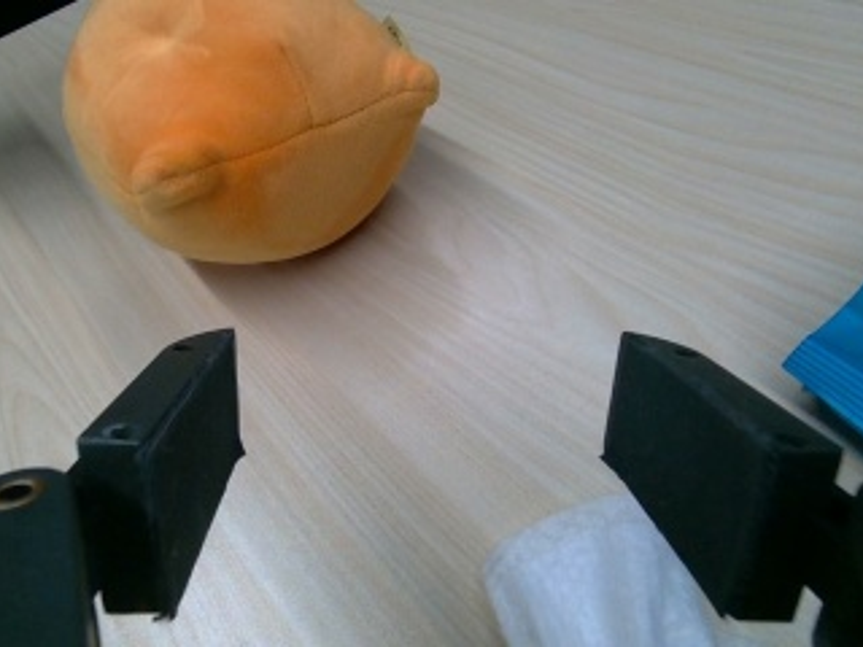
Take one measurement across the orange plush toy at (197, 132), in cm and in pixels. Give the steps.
Actual size ≈ 12.4 cm
Endpoints: (68, 132), (416, 132)
Size in pixels = 416 − 68 = 348 px
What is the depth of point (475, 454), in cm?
18.1
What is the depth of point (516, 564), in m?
0.15
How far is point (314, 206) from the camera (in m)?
0.21
